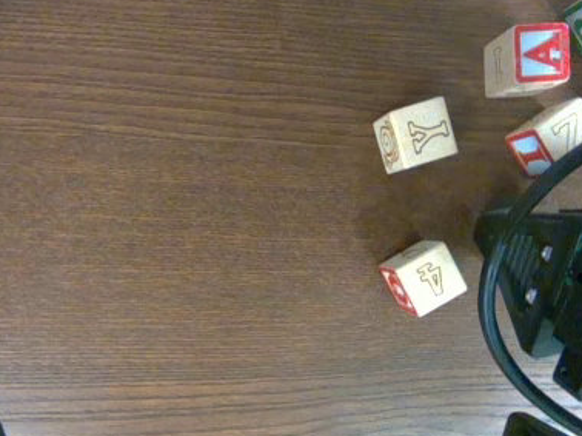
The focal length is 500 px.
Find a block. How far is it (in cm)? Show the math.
Pixel: (416, 136)
Opposite edges: (380, 146), (449, 125)
Size in the image = √((449 − 380)² + (146 − 125)²) = 72 px
Physical size ≈ 3.7 cm
Depth = focal length × physical size / size in the image = 500 × 3.7 / 72 = 25.7 cm
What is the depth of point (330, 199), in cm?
28.7
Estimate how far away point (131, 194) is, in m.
0.280
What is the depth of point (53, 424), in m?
0.286
